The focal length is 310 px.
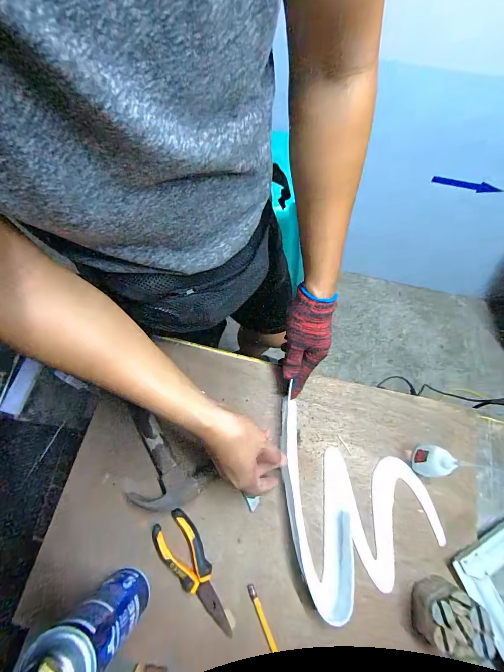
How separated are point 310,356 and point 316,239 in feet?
0.55

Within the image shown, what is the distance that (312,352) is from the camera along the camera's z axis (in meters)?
0.46

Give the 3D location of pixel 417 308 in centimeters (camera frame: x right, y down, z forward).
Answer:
(76.4, -12.6, 142.1)

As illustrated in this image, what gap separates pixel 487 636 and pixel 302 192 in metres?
0.57

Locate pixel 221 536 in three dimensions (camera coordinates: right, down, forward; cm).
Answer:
(-4.3, 28.2, 43.4)

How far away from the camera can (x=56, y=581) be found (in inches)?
15.67

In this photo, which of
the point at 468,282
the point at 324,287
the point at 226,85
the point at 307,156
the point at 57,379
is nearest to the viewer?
the point at 226,85

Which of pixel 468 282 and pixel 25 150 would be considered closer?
pixel 25 150

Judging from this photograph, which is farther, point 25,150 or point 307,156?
point 307,156

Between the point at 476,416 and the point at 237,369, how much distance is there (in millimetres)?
398

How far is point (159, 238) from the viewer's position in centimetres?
32.6

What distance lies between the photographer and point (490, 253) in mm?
1179

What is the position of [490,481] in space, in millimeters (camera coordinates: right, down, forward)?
(371, 227, 480)

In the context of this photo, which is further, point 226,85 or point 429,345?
point 429,345

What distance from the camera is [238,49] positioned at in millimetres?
219

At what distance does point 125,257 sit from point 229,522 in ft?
1.25

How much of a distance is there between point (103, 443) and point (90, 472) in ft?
0.14

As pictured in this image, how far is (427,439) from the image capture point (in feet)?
1.58

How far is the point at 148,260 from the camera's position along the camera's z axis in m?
0.35

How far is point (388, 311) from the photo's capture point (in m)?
1.42

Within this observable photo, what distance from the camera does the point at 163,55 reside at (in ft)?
0.63

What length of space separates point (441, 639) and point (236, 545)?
26.3 centimetres

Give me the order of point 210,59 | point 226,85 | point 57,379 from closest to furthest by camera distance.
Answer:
point 210,59 → point 226,85 → point 57,379
